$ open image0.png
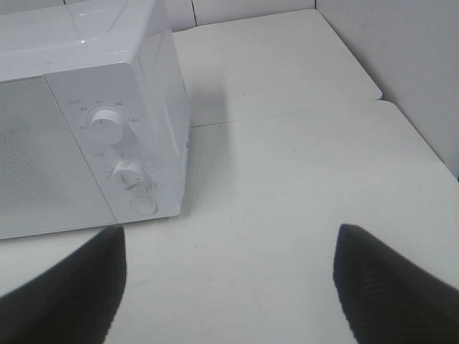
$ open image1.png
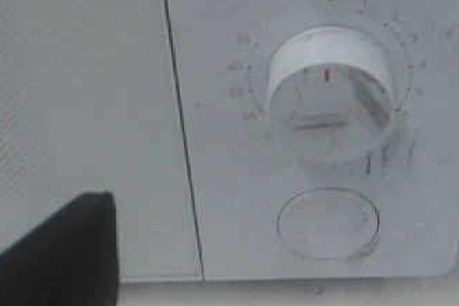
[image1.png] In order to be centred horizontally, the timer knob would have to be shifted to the left.
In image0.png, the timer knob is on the left.
